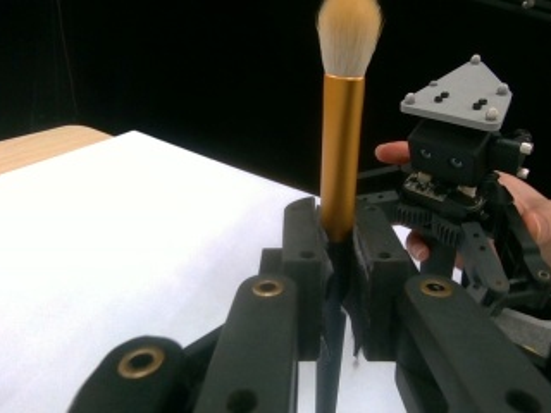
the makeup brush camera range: 7.4cm
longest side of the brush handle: 4.0cm
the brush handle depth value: 8.0cm
